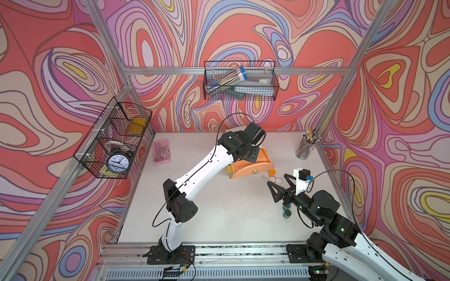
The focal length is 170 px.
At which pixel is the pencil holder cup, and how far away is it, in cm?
(310, 138), 96.9 cm
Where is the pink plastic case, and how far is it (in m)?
(161, 152), 1.091 m
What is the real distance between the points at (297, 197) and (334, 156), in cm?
63.4
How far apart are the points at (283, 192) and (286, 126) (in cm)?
75.8
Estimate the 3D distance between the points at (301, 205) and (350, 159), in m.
0.559
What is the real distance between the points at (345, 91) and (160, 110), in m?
1.121
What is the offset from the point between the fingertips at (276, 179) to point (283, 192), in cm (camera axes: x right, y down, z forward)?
-0.5, 2.8, -10.2
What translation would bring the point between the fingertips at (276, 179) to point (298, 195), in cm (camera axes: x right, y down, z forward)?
5.0, 4.2, -9.1
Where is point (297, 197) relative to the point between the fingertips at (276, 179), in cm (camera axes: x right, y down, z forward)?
4.8, 4.7, -9.2
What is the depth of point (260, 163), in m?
0.758
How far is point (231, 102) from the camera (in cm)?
109.5
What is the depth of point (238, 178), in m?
0.988
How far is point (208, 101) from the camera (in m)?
1.082
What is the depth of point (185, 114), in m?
1.152
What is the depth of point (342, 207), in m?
0.894
